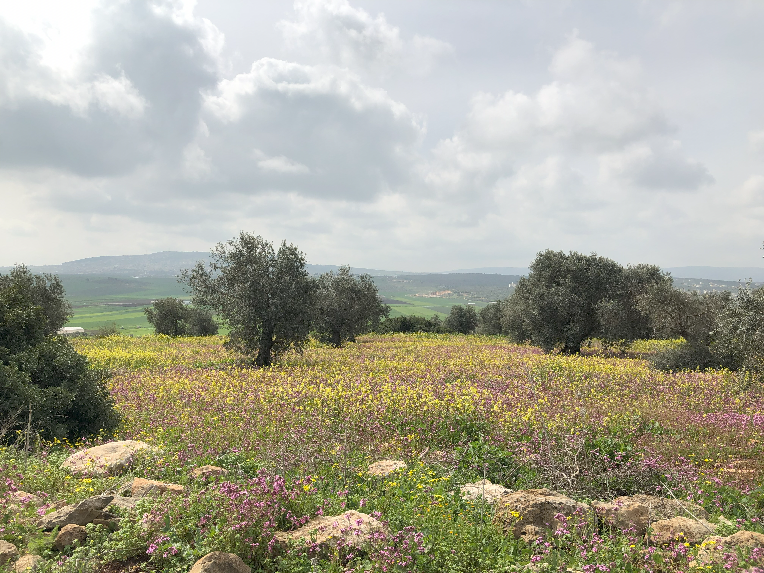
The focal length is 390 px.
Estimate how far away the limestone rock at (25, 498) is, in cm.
451.2
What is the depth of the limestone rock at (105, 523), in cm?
458.2
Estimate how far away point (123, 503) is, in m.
5.027
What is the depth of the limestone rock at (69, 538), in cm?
420.3
